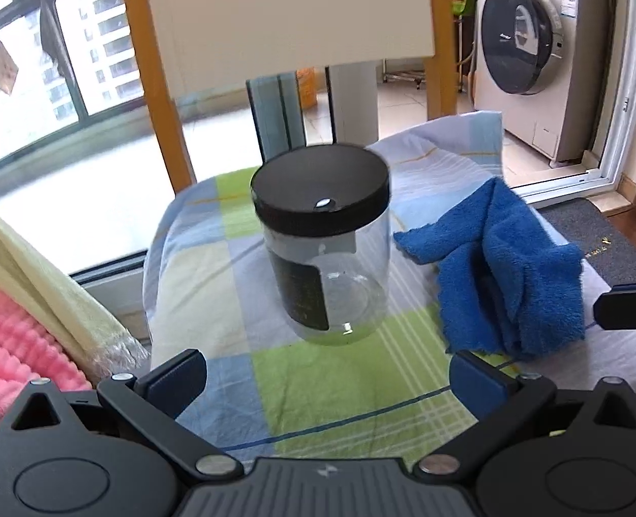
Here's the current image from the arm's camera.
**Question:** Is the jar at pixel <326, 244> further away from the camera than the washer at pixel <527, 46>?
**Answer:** Nope.

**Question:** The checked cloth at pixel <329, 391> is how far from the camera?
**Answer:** 26cm.

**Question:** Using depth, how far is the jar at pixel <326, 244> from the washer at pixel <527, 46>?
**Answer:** 144cm.

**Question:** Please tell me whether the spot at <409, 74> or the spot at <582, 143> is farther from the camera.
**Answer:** The spot at <409, 74>.

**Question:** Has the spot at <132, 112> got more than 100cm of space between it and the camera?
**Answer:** Yep.

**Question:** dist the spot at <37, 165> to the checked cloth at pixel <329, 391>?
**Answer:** 281cm.

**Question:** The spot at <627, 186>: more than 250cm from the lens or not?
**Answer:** Nope.

